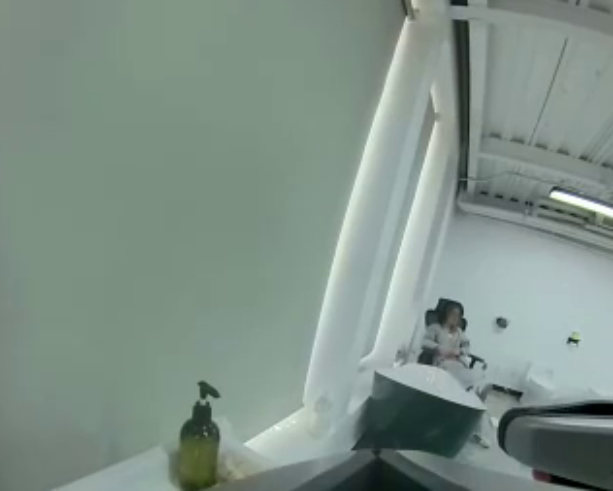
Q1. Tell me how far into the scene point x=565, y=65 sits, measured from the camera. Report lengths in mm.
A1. 1404 millimetres

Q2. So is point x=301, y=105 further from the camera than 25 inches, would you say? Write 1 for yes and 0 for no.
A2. 1

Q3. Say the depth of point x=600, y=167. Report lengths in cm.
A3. 195.5 centimetres

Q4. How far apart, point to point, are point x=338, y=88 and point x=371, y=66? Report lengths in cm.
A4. 30.3 centimetres

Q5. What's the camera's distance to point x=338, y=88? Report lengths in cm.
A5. 100.9 centimetres

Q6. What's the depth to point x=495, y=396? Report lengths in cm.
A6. 275.7 centimetres

